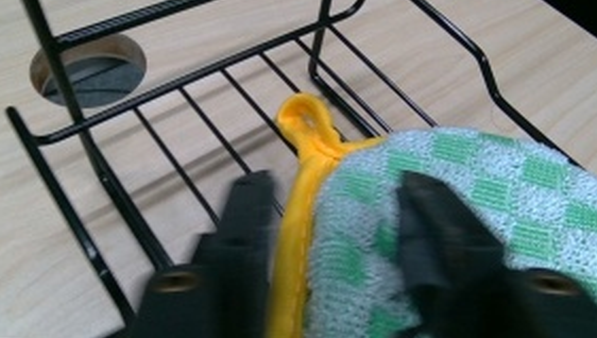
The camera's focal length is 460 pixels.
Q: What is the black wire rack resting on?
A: a light wood-look surface
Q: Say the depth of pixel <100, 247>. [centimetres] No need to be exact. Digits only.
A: 16
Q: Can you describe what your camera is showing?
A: My dark gripper is at a green and white checked fabric item with a yellow edge and loop, over a black wire rack on a light wood-look surface with a round hole in it.
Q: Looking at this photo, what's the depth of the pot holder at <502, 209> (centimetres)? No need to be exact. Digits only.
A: 10
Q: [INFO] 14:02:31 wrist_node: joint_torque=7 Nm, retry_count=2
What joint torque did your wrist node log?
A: The wrist node logged a joint torque of 7 Nm.
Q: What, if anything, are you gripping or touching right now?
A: a checked cloth item with edging
